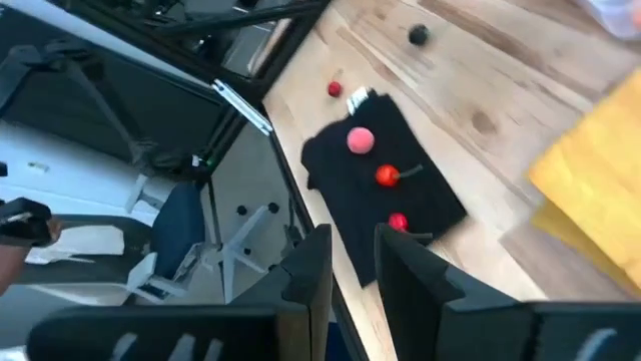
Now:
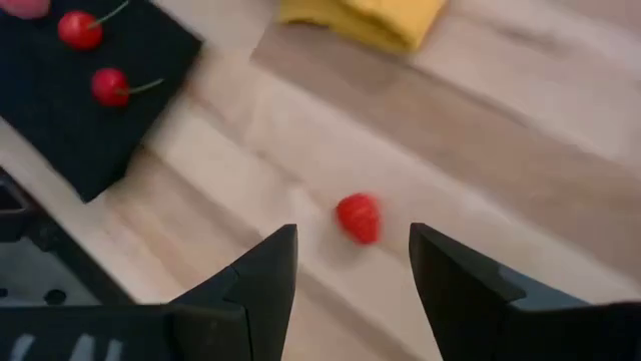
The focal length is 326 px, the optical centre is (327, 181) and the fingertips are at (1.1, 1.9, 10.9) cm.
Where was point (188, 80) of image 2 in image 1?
[448, 233]
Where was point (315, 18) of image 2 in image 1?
[564, 240]
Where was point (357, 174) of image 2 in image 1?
out of view
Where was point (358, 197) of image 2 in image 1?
out of view
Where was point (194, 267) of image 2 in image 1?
out of view
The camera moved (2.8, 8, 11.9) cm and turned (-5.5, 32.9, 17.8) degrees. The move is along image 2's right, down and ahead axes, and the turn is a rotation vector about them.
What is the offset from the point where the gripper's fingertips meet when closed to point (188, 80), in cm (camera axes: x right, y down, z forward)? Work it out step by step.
In image 1: (448, 233)
Lens distortion: small
With the camera's turn undone = (448, 233) rotated by (5.5, -32.9, -17.8) degrees = (262, 191)
Disparity in y = 191 - 80 = 111 px
Pixels from centre = 191 - 181 = 10 px
Depth = (focal length * move down - pixels from centre * move ahead) / disparity = (326 * 8 - 10 * 11.9) / 111 = (2608 - 119) / 111 = 2489 / 111 = 22.4 cm
Right of the camera = (x - centre x) * depth / focal length = (188 - 327) * 22.4 / 326 = -9.6 cm
Down from the camera = (y - centre y) * depth / focal length = (80 - 181) * 22.4 / 326 = -6.9 cm
Offset = (right, down, depth) - fingertips = (-9.6, -6.9, 22.4) - (1.1, 1.9, 10.9) = (-10.7, -8.8, 11.5) cm
Between the fingers? no
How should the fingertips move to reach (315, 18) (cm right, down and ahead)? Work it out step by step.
In image 1: (564, 240)
Lens distortion: small
With the camera's turn undone = (564, 240) rotated by (5.5, -32.9, -17.8) degrees = (347, 165)
Disparity in y = 165 - 18 = 147 px
Pixels from centre = 165 - 181 = -16 px
Depth = (focal length * move down - pixels from centre * move ahead) / disparity = (326 * 8 - (-16) * 11.9) / 147 = (2608 - (-190.4)) / 147 = 2798.4 / 147 = 19.0 cm
Right of the camera = (x - centre x) * depth / focal length = (315 - 327) * 19.0 / 326 = -0.7 cm
Down from the camera = (y - centre y) * depth / focal length = (18 - 181) * 19.0 / 326 = -9.5 cm
Offset = (right, down, depth) - fingertips = (-0.7, -9.5, 19.0) - (1.1, 1.9, 10.9) = (-1.8, -11.4, 8.1) cm
Between the fingers? no
